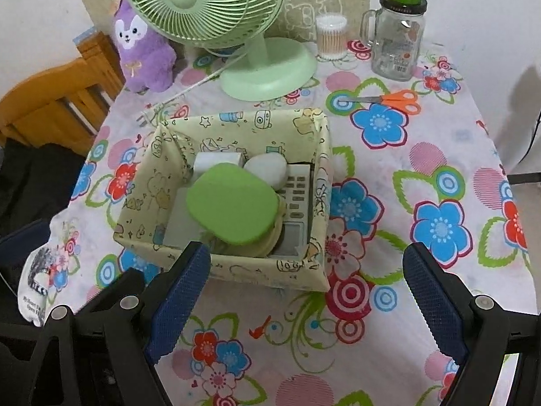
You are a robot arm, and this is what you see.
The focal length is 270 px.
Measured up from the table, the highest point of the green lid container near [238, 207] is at 6.9 centimeters.
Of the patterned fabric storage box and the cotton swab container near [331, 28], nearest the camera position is the patterned fabric storage box.
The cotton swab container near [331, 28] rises 7.3 centimeters from the table.
